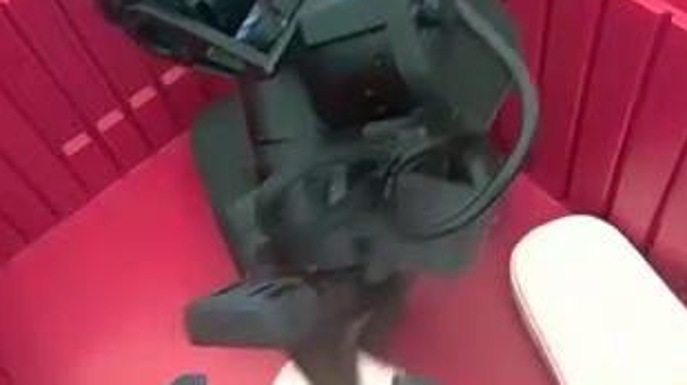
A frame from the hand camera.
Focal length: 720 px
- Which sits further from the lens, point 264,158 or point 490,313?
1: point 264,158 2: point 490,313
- 2
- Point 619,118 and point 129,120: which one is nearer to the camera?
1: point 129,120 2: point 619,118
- 2
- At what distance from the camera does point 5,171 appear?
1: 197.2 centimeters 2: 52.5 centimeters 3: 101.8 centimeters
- 2
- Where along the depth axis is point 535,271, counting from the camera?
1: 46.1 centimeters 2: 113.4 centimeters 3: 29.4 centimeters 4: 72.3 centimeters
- 1
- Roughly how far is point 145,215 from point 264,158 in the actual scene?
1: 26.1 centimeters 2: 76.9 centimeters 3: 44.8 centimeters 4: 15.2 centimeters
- 1
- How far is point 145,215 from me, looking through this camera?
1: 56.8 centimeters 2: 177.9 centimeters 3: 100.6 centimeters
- 1
